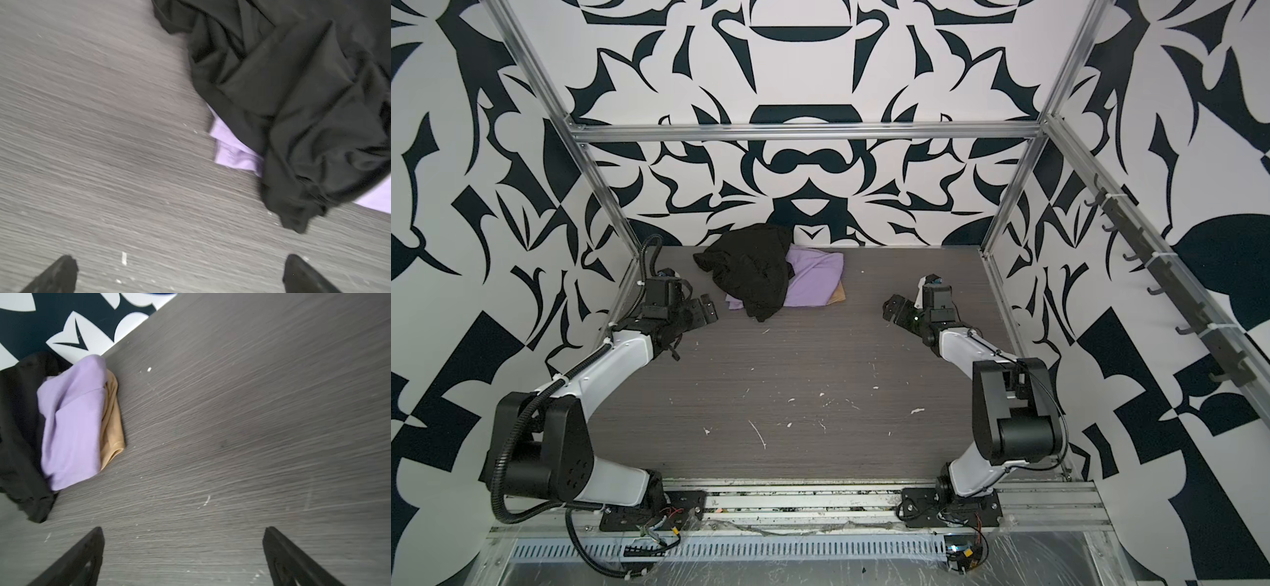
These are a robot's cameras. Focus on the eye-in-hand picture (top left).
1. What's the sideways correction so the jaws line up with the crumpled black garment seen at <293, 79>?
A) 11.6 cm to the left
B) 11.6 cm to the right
B)
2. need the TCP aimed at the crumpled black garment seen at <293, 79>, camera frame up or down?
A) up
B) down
A)
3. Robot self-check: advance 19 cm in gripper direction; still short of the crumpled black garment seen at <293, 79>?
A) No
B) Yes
A)
